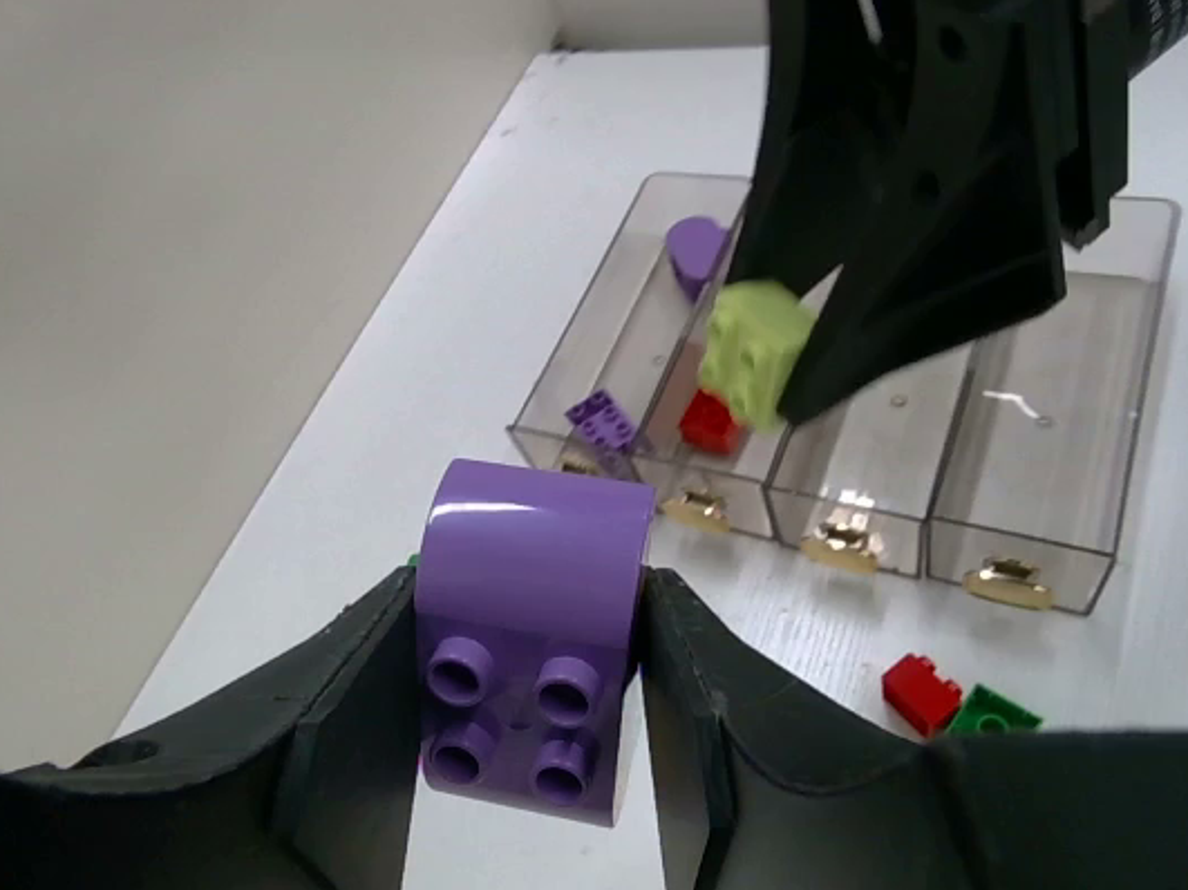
Judging from the image, the purple brick @ (529, 636) is about 5 cm long.
The segment joining the containers @ (1063, 423) and the yellow-green brick @ (757, 354) has a length of 33 cm.
The purple brick @ (529, 636) is approximately 3 cm in width.
